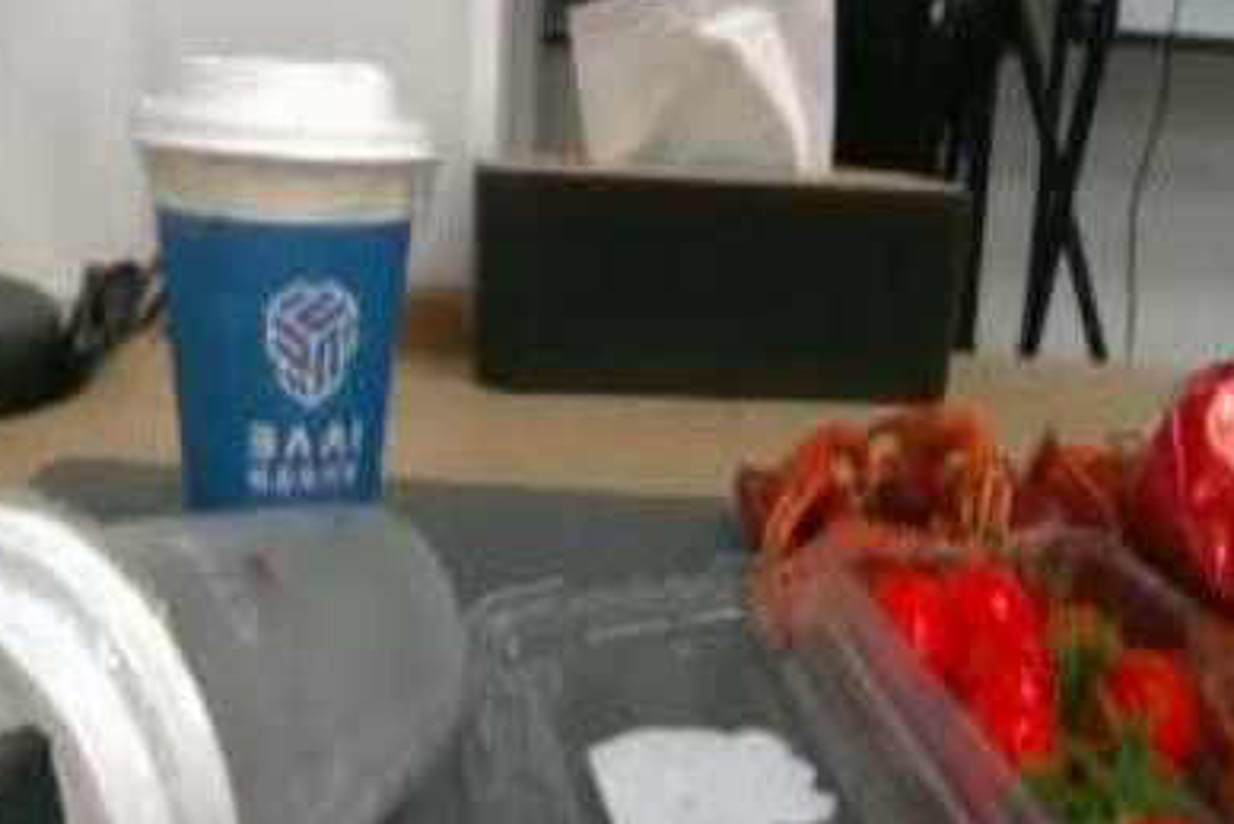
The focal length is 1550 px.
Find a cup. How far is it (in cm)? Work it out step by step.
Position in the image: (294, 170)
Edge pixels: (166, 283), (402, 283)
Size in the image = 402 - 166 = 236 px
Real size ≈ 6.7 cm
Distance = focal length * real size / size in the image = 1550 * 6.7 / 236 = 44.0 cm
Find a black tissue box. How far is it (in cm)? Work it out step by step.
Position in the image: (675, 281)
Edge pixels: (478, 273), (958, 288)
Size in the image = sqrt((958 - 478)^2 + (288 - 273)^2) = 480 px
Real size ≈ 22.3 cm
Distance = focal length * real size / size in the image = 1550 * 22.3 / 480 = 72.0 cm
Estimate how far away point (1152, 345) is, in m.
2.75
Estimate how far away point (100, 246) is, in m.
0.82
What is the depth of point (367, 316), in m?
0.45
